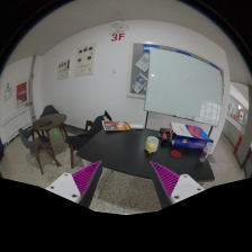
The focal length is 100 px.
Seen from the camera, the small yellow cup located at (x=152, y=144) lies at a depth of 63 cm.
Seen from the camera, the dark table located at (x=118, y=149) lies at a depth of 69 cm.
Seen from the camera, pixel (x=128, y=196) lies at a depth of 103 cm.
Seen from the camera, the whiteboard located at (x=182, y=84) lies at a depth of 101 cm.
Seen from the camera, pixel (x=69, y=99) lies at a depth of 210 cm.
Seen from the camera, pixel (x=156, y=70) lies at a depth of 106 cm.
